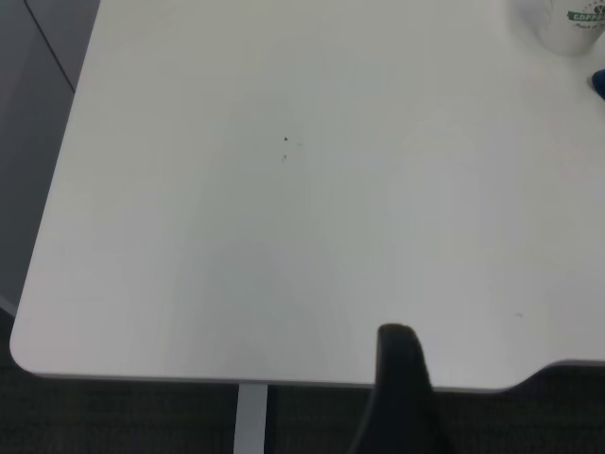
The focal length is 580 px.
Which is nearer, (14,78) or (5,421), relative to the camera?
(14,78)

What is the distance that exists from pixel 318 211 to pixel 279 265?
6.4 centimetres

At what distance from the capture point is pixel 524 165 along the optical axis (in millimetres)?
546

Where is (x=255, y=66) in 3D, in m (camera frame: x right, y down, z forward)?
(-0.056, -0.177, 0.612)

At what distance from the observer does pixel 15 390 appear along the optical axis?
1.31 m

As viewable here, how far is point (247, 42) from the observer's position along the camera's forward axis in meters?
0.63

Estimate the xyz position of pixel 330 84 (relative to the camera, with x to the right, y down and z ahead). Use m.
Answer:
(0.022, -0.154, 0.598)

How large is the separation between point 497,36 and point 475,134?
133mm

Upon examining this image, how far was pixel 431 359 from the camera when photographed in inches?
18.28

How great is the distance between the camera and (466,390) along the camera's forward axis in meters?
0.46

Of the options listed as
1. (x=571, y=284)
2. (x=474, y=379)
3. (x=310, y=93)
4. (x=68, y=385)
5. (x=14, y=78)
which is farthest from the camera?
(x=68, y=385)

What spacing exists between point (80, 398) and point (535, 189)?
3.675 feet

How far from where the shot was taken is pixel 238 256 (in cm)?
51.2

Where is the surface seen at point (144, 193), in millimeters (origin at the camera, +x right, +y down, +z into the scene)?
(-155, -38, 546)

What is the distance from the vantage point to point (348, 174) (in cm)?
54.7

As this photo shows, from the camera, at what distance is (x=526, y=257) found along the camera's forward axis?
0.50 m

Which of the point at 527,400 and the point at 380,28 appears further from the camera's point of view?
the point at 527,400

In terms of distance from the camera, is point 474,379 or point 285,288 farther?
point 285,288

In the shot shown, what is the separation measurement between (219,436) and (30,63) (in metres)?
0.82

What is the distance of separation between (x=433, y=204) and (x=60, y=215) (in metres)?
0.34

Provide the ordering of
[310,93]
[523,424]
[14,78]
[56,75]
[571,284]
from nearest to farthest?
[571,284], [310,93], [14,78], [56,75], [523,424]

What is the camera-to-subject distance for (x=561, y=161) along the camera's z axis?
1.793 feet

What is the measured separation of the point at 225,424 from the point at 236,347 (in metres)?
0.85
